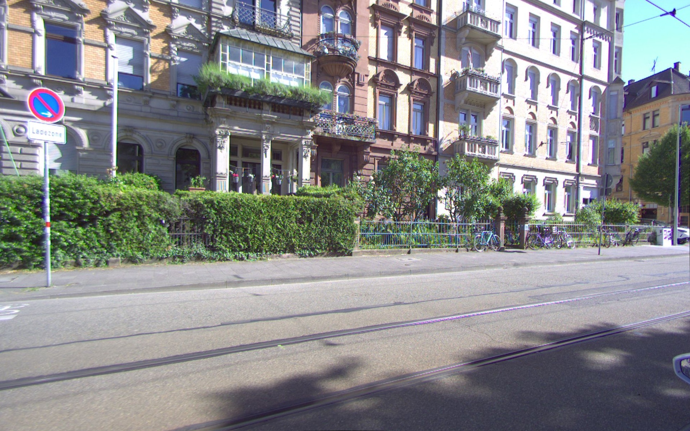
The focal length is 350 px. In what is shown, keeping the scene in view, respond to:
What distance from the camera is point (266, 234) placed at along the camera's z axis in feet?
35.2

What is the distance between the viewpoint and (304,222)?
1130cm

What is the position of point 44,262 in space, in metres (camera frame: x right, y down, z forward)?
(-7.06, 1.00, 8.24)

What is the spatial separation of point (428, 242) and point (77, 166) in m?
13.7

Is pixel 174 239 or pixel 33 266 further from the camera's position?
pixel 174 239

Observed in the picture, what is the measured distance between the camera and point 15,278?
24.5ft

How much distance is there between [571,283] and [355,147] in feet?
41.4

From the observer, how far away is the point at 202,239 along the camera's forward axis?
10199 millimetres

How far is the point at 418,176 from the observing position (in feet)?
47.5

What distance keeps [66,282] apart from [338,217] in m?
7.22

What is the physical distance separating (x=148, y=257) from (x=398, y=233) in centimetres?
886

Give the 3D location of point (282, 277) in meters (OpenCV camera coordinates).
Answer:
(-1.53, 1.35, 8.34)

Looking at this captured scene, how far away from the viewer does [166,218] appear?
956 centimetres

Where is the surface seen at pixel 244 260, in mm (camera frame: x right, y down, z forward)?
(-3004, 1187, 10325)

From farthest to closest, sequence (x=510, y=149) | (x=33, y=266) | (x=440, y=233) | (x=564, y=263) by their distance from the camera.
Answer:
(x=510, y=149), (x=440, y=233), (x=564, y=263), (x=33, y=266)

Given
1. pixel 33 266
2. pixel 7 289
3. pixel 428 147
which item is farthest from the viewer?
pixel 428 147

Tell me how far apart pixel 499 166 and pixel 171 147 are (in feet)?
66.4

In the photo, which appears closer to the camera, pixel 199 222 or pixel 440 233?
pixel 199 222

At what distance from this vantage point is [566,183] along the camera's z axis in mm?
28595

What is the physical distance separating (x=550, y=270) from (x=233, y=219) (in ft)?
31.5

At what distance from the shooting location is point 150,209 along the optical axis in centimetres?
934

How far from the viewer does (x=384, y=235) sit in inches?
603
